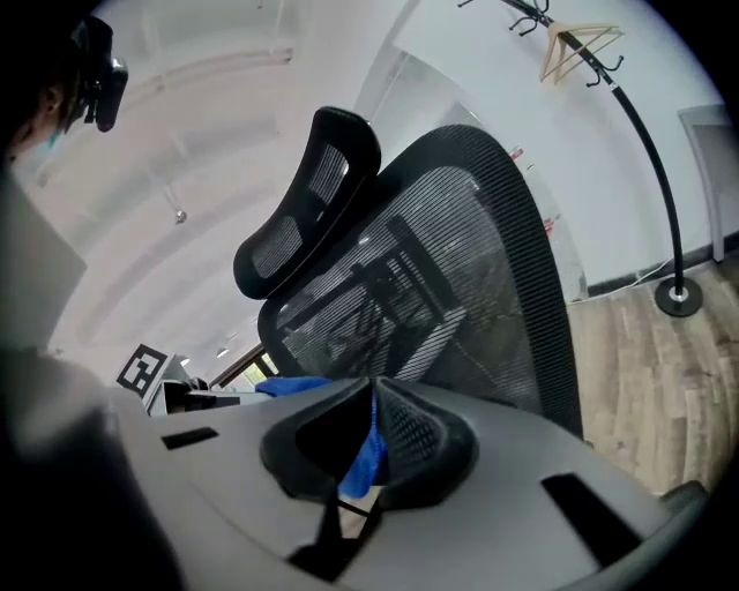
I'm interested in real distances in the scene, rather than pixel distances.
Operator: Estimate the distance that separates point column 290, row 210 and point column 320, row 239.
Robot: about 0.096 m
Operator: From the camera's viewpoint, is point column 290, row 210 closer in than point column 494, row 211?
Robot: no
Operator: please estimate depth for point column 328, row 210
Robot: about 0.227 m
